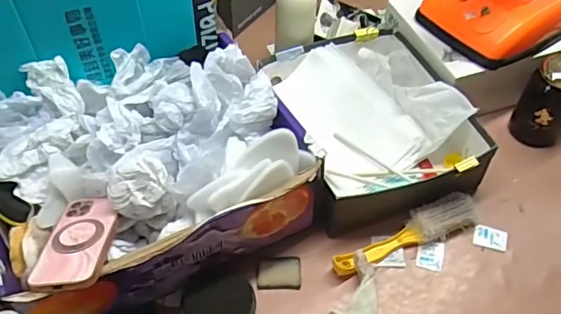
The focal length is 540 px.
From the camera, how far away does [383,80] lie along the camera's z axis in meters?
0.88

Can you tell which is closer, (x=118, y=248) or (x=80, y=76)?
(x=118, y=248)

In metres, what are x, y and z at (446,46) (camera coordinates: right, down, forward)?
(0.263, -0.176, 0.865)

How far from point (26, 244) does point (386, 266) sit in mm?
461

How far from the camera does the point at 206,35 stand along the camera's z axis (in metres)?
0.81

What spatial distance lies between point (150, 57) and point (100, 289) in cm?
31.7

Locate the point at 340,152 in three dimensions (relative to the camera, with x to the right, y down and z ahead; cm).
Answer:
(9.4, -0.7, 85.9)

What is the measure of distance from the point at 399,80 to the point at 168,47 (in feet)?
1.27

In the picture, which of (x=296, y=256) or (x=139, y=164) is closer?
(x=139, y=164)

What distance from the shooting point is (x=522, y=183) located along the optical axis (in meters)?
0.82

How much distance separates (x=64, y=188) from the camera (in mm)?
677

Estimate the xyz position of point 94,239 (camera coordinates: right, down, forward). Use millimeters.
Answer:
(-209, 93, 608)

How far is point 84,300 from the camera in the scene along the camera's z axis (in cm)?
62.9

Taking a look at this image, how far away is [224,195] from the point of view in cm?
62.6

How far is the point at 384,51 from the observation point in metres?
0.94

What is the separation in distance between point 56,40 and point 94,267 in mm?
310

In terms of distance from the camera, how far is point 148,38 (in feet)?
2.43

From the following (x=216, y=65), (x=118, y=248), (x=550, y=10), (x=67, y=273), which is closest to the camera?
(x=67, y=273)

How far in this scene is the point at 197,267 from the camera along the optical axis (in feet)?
2.27

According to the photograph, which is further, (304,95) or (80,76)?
(304,95)

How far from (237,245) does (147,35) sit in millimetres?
309

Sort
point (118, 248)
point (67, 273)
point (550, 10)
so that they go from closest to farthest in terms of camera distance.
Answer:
point (67, 273), point (118, 248), point (550, 10)
